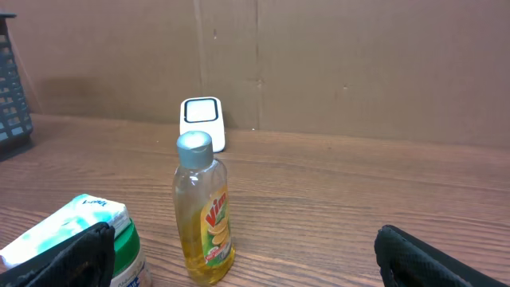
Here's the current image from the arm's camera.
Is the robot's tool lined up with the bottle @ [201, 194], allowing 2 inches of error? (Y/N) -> N
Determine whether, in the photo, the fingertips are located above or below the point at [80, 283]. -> above
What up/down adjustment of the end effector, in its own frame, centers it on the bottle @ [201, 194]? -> 2.7 inches down
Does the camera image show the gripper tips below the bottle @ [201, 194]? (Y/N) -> Y
